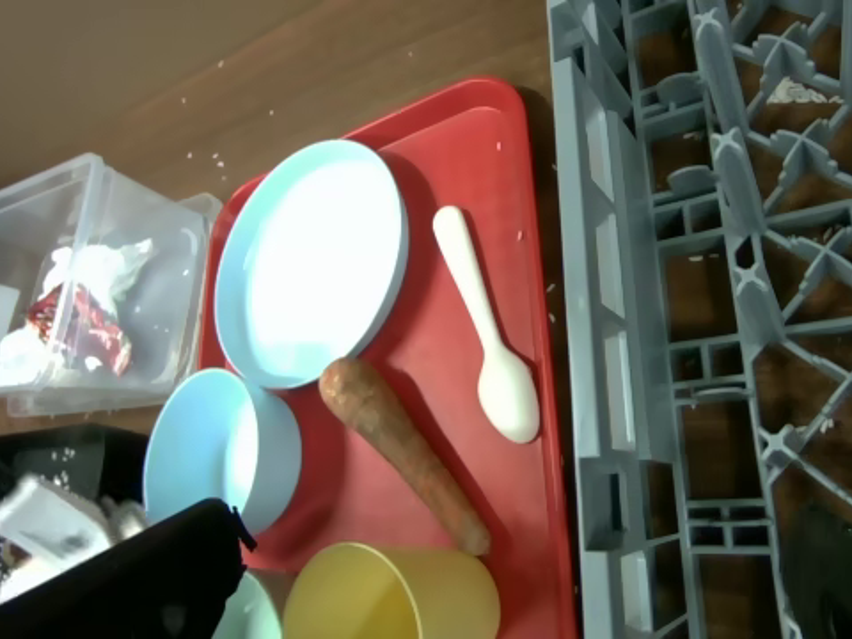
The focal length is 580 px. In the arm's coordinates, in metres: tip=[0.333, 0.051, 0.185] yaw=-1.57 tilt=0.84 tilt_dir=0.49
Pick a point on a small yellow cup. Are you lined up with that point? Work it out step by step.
Small yellow cup: pixel (391, 602)
Where the gripper would land if lowered straight down: (703, 505)
Error right in the image ≈ -0.148 m
Error up in the image ≈ -0.048 m
Image right, in the arm's axes = (cos(yaw), sin(yaw)) = (cos(-1.57), sin(-1.57)) = (0.001, -1.000)
Image up, in the arm's axes = (-sin(yaw), cos(yaw)) = (1.000, 0.001)
Move = error right × image right + error up × image up = -0.148 × (0.001, -1.000) + (-0.048) × (1.000, 0.001) = (-0.048, 0.148) m
New position = tip + move = (0.333, 0.051) + (-0.048, 0.148) = (0.285, 0.199) m
Distance to move = √((-0.048)² + 0.148²) = 0.156 m
Lined up (within 0.02 m)? 0.156 ≥ 0.02, so no
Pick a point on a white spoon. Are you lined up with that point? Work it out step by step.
White spoon: pixel (508, 400)
Where the gripper would land if lowered straight down: (703, 505)
Error right in the image ≈ -0.097 m
Error up in the image ≈ 0.052 m
Image right, in the arm's axes = (cos(yaw), sin(yaw)) = (cos(-1.57), sin(-1.57)) = (0.001, -1.000)
Image up, in the arm's axes = (-sin(yaw), cos(yaw)) = (1.000, 0.001)
Move = error right × image right + error up × image up = -0.097 × (0.001, -1.000) + 0.052 × (1.000, 0.001) = (0.052, 0.097) m
New position = tip + move = (0.333, 0.051) + (0.052, 0.097) = (0.385, 0.148) m
Distance to move = √(0.052² + 0.097²) = 0.110 m
Lined up (within 0.02 m)? 0.110 ≥ 0.02, so no
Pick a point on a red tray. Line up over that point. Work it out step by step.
Red tray: pixel (453, 142)
Where the gripper would land if lowered straight down: (703, 505)
Error right in the image ≈ -0.145 m
Error up in the image ≈ 0.228 m
Image right, in the arm's axes = (cos(yaw), sin(yaw)) = (cos(-1.57), sin(-1.57)) = (0.001, -1.000)
Image up, in the arm's axes = (-sin(yaw), cos(yaw)) = (1.000, 0.001)
Move = error right × image right + error up × image up = -0.145 × (0.001, -1.000) + 0.228 × (1.000, 0.001) = (0.228, 0.145) m
New position = tip + move = (0.333, 0.051) + (0.228, 0.145) = (0.561, 0.196) m
Distance to move = √(0.228² + 0.145²) = 0.270 m
Lined up already (within 0.02 m)? 0.270 ≥ 0.02, so no
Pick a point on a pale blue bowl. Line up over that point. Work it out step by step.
Pale blue bowl: pixel (224, 446)
Where the gripper would land if lowered straight down: (703, 505)
Error right in the image ≈ -0.338 m
Error up in the image ≈ 0.033 m
Image right, in the arm's axes = (cos(yaw), sin(yaw)) = (cos(-1.57), sin(-1.57)) = (0.001, -1.000)
Image up, in the arm's axes = (-sin(yaw), cos(yaw)) = (1.000, 0.001)
Move = error right × image right + error up × image up = -0.338 × (0.001, -1.000) + 0.033 × (1.000, 0.001) = (0.033, 0.338) m
New position = tip + move = (0.333, 0.051) + (0.033, 0.338) = (0.366, 0.389) m
Distance to move = √(0.033² + 0.338²) = 0.340 m
Lined up already (within 0.02 m)? 0.340 ≥ 0.02, so no
